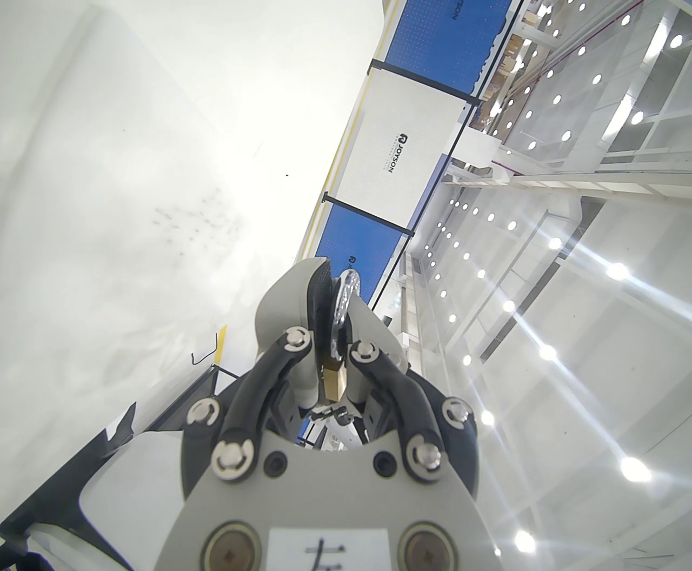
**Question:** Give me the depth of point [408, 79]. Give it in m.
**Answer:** 2.52 m

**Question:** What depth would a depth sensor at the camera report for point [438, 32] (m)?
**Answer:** 2.28 m

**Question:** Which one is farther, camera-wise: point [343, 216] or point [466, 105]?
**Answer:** point [343, 216]

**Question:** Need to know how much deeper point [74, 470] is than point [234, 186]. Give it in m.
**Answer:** 0.07 m

